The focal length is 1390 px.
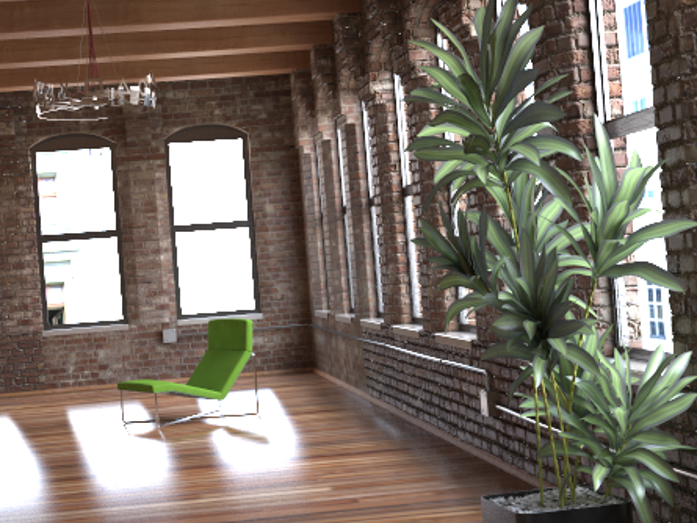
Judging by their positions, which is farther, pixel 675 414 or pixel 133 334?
pixel 133 334

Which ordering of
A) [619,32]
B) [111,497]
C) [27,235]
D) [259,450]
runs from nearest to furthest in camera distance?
[619,32] < [111,497] < [259,450] < [27,235]

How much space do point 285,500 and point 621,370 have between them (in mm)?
2672

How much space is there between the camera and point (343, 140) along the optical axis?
1233 centimetres

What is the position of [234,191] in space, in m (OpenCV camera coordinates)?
(-1.29, -0.79, 15.61)

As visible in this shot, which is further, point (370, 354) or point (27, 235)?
point (27, 235)

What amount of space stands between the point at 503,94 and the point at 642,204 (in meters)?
1.35

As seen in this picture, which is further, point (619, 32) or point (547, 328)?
point (619, 32)

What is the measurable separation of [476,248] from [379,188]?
571 cm

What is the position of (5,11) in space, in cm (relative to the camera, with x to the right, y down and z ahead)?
(-259, -189, 1033)

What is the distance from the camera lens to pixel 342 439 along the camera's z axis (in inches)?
373

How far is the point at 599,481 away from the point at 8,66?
8.48 meters

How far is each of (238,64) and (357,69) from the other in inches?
118

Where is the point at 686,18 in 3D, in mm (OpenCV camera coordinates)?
(1184, -856, 4957)

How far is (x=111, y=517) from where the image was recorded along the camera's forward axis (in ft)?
23.0

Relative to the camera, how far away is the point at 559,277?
5.17m

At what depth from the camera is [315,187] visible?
1505cm

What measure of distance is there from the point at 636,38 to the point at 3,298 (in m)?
10.5

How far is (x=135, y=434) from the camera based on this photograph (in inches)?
417

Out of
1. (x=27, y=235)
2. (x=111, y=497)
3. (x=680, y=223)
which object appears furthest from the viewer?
(x=27, y=235)

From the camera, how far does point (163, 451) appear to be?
31.0 feet

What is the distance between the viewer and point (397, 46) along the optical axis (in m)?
9.35

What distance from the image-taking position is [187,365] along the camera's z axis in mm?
15336
